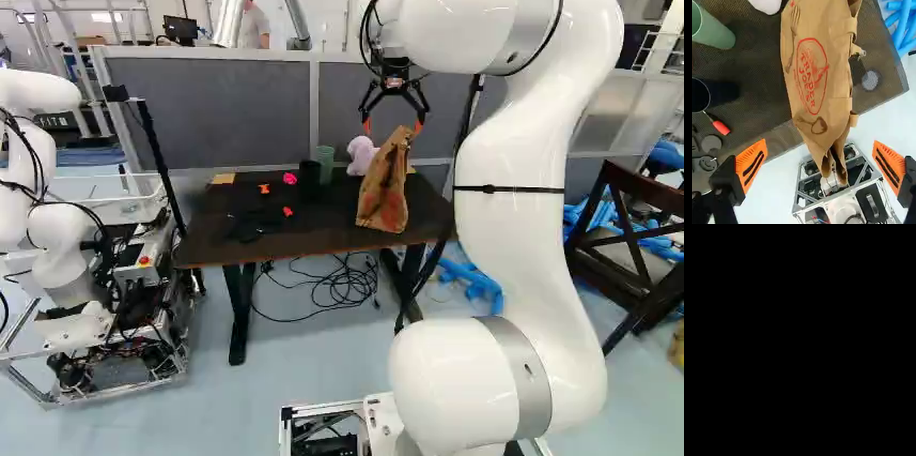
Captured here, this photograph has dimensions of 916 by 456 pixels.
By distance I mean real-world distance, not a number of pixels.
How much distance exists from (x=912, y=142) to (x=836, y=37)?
1.525m

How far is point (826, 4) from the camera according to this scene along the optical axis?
22.5 cm

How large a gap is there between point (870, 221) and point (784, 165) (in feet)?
2.735

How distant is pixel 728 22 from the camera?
473 millimetres

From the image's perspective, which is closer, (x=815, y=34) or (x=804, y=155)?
(x=815, y=34)

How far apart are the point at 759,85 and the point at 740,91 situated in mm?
73

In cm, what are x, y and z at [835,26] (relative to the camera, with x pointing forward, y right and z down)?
(21.1, 5.2, -14.0)

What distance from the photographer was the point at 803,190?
0.898 metres

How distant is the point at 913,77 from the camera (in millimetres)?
1097

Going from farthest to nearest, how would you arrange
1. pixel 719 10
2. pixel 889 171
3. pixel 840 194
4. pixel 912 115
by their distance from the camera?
1. pixel 912 115
2. pixel 840 194
3. pixel 719 10
4. pixel 889 171

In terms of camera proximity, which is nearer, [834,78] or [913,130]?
[834,78]

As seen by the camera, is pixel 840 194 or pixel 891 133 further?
pixel 891 133

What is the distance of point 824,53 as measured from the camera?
25.3cm

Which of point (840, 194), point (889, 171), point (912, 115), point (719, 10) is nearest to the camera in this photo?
point (889, 171)

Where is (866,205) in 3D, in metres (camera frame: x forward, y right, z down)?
(0.748, 0.384, 0.576)

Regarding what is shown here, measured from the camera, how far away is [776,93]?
0.519 metres

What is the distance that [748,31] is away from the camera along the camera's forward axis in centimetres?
47.7

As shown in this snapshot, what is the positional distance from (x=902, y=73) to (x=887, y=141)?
0.972 m

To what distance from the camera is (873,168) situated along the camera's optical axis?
75.8cm

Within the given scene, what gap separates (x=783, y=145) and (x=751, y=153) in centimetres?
42.5

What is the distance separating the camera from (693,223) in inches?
3.67

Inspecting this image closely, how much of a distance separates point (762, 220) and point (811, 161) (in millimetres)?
911

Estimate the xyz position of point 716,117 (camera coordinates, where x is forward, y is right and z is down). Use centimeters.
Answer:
(54.3, -33.4, 2.2)
